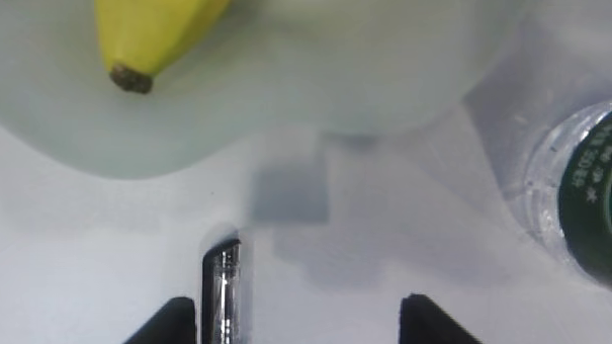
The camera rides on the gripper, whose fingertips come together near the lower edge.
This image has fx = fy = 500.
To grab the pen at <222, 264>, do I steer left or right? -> Should be left.
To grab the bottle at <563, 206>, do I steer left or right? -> Should be right.
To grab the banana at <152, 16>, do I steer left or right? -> Should be left.
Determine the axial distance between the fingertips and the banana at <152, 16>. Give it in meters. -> Approximately 0.023 meters.
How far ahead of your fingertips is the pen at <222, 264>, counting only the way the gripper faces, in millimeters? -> That'd be 45 millimeters.
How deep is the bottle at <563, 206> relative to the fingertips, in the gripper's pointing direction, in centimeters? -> Around 3.5 centimeters to go.
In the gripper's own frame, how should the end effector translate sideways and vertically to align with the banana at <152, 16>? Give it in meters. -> Move 0.034 meters to the left and 0.071 meters up.
